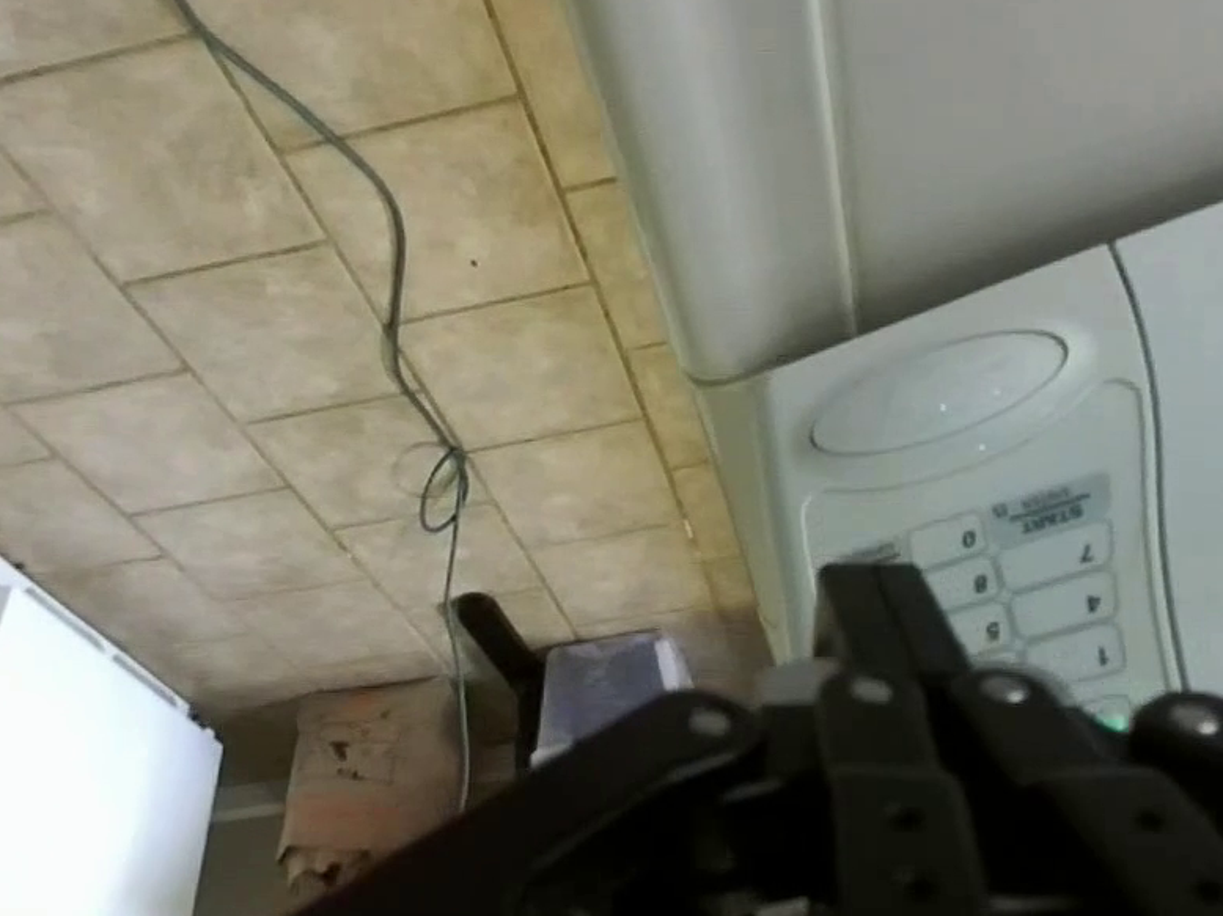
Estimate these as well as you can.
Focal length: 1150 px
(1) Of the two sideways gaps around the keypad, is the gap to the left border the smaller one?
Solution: No
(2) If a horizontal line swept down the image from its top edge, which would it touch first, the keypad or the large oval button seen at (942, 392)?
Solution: The large oval button
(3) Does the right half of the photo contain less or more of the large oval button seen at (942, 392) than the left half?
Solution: More
